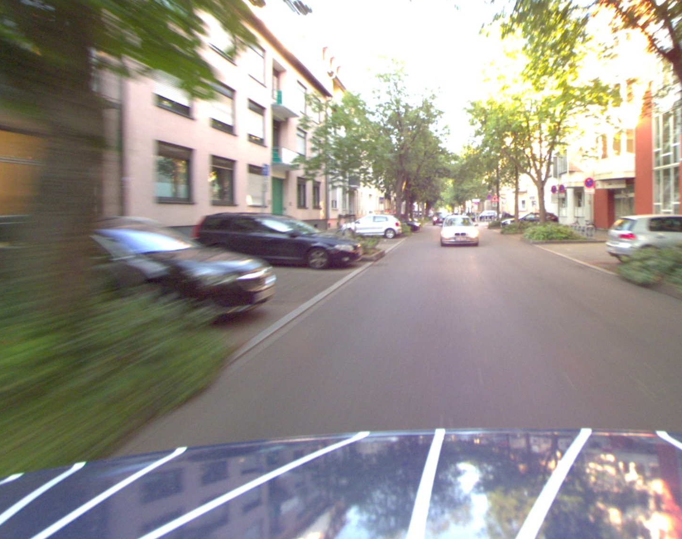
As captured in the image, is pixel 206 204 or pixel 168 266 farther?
pixel 206 204

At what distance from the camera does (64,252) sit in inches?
143

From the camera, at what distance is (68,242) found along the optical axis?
3620mm

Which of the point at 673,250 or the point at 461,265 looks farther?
the point at 461,265

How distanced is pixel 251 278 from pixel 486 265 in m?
8.61

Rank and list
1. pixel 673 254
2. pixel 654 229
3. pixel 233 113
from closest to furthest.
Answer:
pixel 673 254, pixel 654 229, pixel 233 113

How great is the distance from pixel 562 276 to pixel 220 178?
15407 millimetres

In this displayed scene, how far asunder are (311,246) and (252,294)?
5.73 m

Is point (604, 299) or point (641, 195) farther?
point (641, 195)

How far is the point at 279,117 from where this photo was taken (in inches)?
956

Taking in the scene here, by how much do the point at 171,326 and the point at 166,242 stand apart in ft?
10.2

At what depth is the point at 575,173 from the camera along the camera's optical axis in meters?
29.3

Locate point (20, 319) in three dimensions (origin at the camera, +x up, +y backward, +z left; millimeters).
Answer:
(-289, -3512, 2043)

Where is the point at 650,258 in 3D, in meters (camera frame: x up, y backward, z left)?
(0.17, -8.73, -7.15)

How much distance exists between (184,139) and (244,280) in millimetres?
11094

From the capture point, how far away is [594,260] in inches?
524

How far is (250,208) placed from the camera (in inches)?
830

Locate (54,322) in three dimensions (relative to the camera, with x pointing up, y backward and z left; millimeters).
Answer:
(-341, -3755, 1974)

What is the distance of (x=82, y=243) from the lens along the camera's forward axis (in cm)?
375

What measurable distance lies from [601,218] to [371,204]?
32.1 m

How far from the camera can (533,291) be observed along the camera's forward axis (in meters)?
8.55

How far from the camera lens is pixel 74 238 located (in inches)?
144

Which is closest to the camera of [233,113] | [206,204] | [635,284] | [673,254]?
[635,284]
